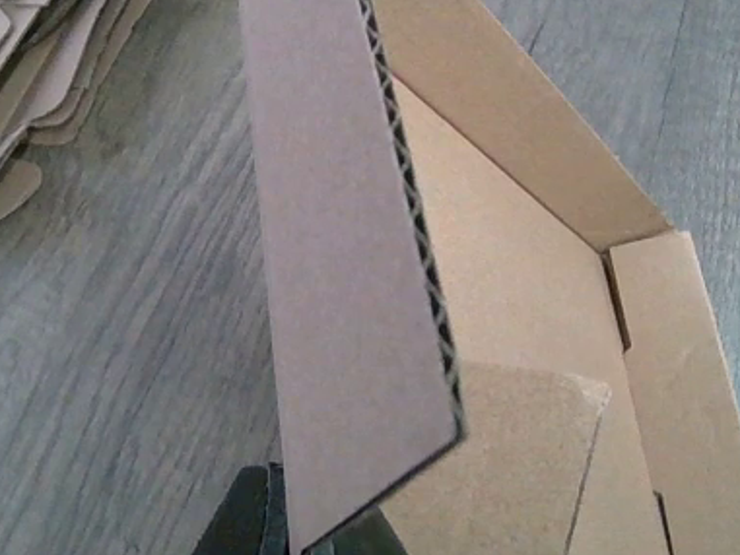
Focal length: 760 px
Operator: Which is the far one, the spot at pixel column 472, row 489 or the spot at pixel column 220, row 39?
Robot: Probably the spot at pixel column 220, row 39.
Operator: How far does the camera sit from the spot at pixel column 692, row 92?
Robot: I'd say 33.1 cm.
Operator: Could you estimate how far the spot at pixel column 519, row 462 is from the camera?
Robot: Around 9.1 cm.
